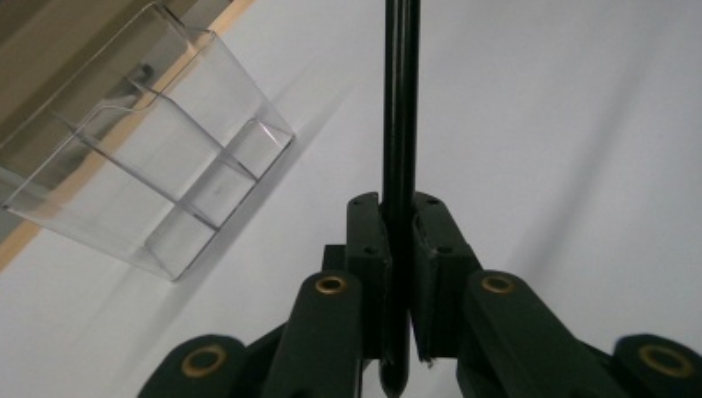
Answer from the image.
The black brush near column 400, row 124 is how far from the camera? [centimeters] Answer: 7.6 cm
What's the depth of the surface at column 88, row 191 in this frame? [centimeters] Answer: 18.3 cm
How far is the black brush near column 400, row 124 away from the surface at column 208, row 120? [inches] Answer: 6.5 in
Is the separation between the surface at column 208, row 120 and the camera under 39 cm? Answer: yes
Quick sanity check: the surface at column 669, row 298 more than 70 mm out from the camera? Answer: yes
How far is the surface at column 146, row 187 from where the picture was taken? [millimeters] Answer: 202 mm
